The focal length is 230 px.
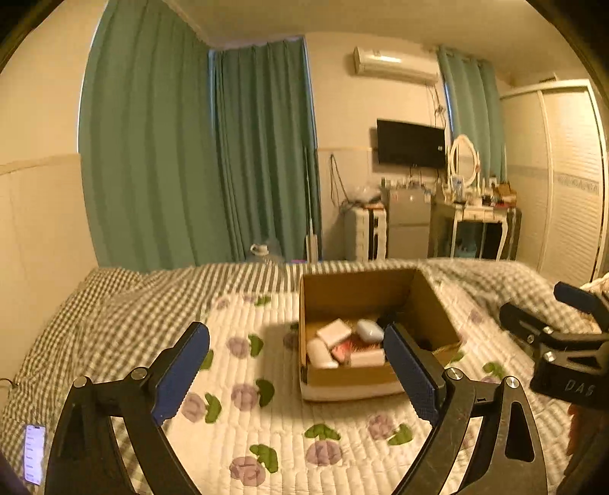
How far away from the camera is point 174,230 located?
128.4 centimetres

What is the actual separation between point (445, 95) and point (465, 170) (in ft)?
2.790

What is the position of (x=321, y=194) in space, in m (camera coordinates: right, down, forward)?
(0.240, -0.616, 2.112)

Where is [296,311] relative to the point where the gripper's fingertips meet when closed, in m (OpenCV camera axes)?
(0.002, 0.069, 0.340)

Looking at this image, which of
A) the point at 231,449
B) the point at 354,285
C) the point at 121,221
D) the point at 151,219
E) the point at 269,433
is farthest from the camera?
the point at 151,219

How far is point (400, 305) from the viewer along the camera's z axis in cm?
43.2

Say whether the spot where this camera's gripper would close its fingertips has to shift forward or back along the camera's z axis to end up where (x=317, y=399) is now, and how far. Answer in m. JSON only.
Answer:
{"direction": "forward", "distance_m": 0.150}

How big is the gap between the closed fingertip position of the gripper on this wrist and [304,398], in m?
0.220

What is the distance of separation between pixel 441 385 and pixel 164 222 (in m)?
1.392

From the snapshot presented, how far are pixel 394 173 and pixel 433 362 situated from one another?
2246mm

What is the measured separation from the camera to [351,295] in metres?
0.416

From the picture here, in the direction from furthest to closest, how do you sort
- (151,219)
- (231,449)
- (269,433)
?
1. (151,219)
2. (269,433)
3. (231,449)

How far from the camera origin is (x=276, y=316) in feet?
1.493

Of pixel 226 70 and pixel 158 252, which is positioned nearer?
pixel 158 252

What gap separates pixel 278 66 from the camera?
1707 mm

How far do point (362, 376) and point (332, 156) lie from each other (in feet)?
6.776

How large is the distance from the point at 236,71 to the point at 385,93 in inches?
57.69

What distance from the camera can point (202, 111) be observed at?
1589mm

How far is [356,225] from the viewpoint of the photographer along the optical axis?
175.3cm

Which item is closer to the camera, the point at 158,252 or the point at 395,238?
the point at 158,252

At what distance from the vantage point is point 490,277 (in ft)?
1.252

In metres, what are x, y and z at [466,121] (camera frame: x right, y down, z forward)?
(1.763, -1.432, 1.601)

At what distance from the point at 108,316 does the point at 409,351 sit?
48.5 centimetres

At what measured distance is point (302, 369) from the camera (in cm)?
24.9

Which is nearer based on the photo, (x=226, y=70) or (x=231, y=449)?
(x=231, y=449)

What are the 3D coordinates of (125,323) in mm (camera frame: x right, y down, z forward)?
(-311, 115, 335)

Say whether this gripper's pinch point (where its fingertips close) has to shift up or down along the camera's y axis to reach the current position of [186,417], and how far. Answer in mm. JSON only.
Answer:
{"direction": "down", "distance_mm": 159}
